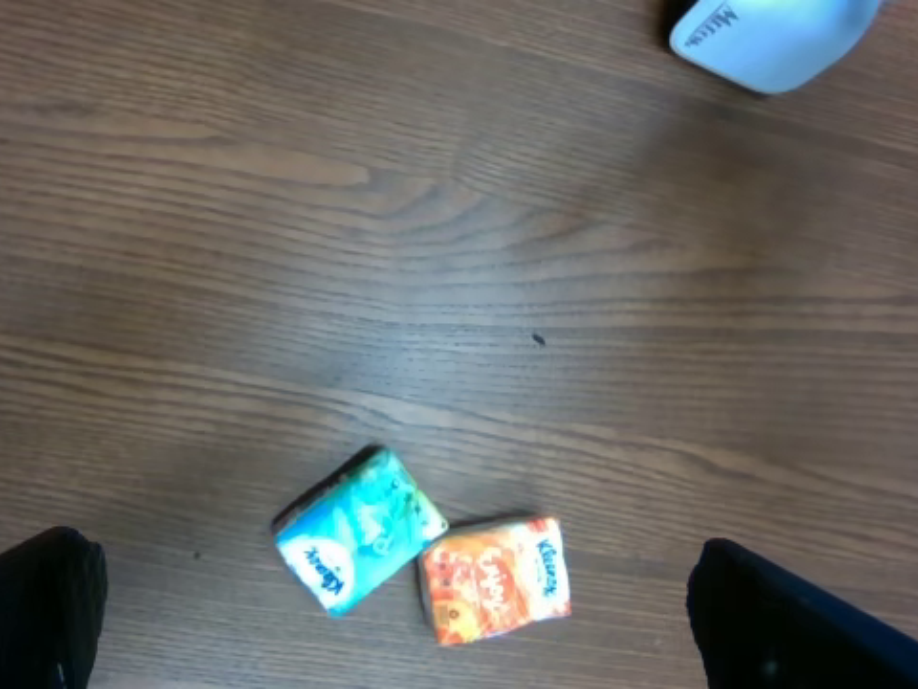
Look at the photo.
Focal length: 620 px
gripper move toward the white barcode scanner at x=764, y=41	right 8 inches; up 3 inches; forward 12 inches
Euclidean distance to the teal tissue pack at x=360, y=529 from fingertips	9 inches
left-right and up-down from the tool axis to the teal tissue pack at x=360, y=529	left 1 inch; down 6 inches
